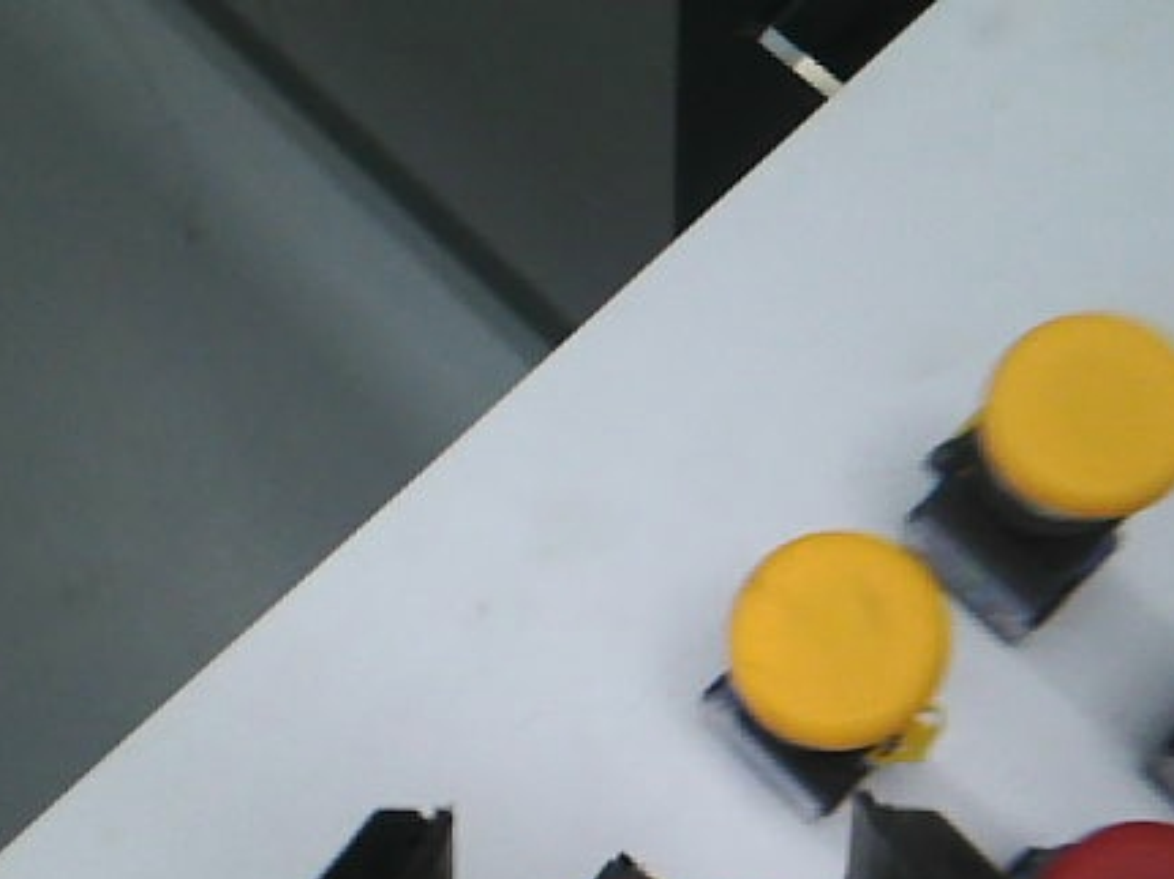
Question: The yellow button at (843, 613) width?
Answer: 3.6 cm

